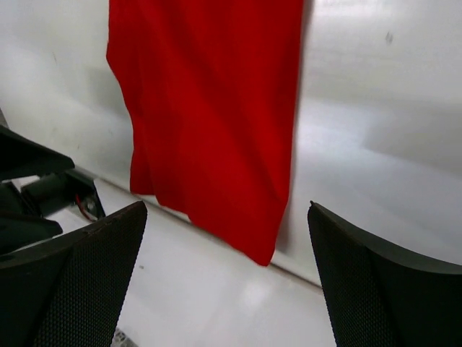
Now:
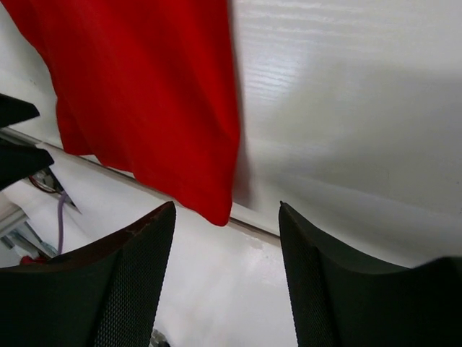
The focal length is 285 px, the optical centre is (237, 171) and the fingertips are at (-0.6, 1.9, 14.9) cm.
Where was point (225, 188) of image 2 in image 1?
[270, 234]
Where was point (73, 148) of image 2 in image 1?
[137, 188]
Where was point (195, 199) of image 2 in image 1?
[243, 241]
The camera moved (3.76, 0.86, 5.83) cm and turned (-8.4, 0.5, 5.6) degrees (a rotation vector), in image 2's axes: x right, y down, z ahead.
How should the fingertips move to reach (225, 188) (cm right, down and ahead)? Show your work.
In image 1: (270, 234)
Lens distortion: small
With the camera's turn undone = (270, 234) rotated by (8.4, -0.5, -5.6) degrees = (271, 188)
Shift in x = 271 - 225 = 46 px
Pixels from centre = 271 - 237 = 34 px
Depth = (focal length * move right - pixels from centre * move ahead) / shift = (285 * 3.76 - 34 * 5.83) / 46 = (1071.6 - 198.22) / 46 = 873.38 / 46 = 19.0 cm
Right of the camera = (x - centre x) * depth / focal length = (225 - 237) * 19.0 / 285 = -0.8 cm
Down from the camera = (y - centre y) * depth / focal length = (188 - 171) * 19.0 / 285 = 1.1 cm
Offset = (right, down, depth) - fingertips = (-0.8, 1.1, 19.0) - (-0.6, 1.9, 14.9) = (-0.2, -0.8, 4.1) cm
Between the fingers? no
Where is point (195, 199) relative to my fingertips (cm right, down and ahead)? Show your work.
In image 1: (243, 241)
Lens distortion: small
With the camera's turn undone = (243, 241) rotated by (8.4, -0.5, -5.6) degrees = (245, 197)
Shift in x = 245 - 195 = 50 px
Pixels from centre = 245 - 237 = 8 px
Depth = (focal length * move right - pixels from centre * move ahead) / shift = (285 * 3.76 - 8 * 5.83) / 50 = (1071.6 - 46.64) / 50 = 1024.96 / 50 = 20.5 cm
Right of the camera = (x - centre x) * depth / focal length = (195 - 237) * 20.5 / 285 = -3.0 cm
Down from the camera = (y - centre y) * depth / focal length = (199 - 171) * 20.5 / 285 = 2.0 cm
Offset = (right, down, depth) - fingertips = (-3.0, 2.0, 20.5) - (-0.6, 1.9, 14.9) = (-2.4, 0.1, 5.6) cm
Between the fingers? no
